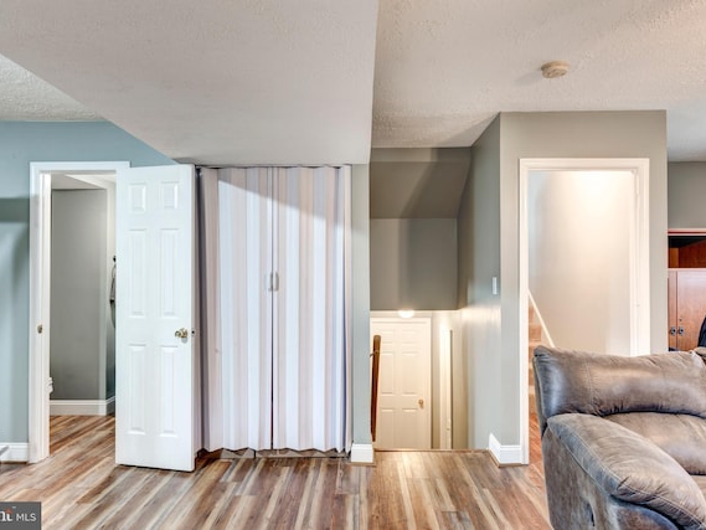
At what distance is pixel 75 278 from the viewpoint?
4.46 meters

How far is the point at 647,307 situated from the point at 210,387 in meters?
3.16

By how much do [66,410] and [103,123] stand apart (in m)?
2.86

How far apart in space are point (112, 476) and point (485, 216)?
3320mm

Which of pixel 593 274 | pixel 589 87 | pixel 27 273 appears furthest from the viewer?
pixel 593 274

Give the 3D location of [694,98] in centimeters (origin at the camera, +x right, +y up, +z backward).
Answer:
(224, 109, -294)

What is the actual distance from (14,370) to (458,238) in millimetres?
4030

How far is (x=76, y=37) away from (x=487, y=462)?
11.0 feet

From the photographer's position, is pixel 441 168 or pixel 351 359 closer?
pixel 351 359

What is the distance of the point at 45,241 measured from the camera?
3.35 meters

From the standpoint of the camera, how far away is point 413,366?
19.7 ft

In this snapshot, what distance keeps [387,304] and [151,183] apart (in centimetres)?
268

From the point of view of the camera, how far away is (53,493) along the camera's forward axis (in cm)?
279

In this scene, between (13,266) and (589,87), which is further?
(13,266)

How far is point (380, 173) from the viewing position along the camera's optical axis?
169 inches

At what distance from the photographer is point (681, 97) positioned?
2.92 m

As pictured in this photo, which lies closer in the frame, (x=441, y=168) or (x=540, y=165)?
(x=540, y=165)

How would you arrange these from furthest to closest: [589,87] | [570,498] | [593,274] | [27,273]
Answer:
1. [593,274]
2. [27,273]
3. [589,87]
4. [570,498]

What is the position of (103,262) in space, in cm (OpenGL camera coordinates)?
(-251, 2, -449)

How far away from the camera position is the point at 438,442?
5.84 meters

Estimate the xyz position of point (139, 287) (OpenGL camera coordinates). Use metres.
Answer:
(-1.51, -0.16, -3.15)

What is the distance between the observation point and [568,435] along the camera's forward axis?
1.76 m

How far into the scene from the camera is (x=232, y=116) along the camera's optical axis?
2243 millimetres
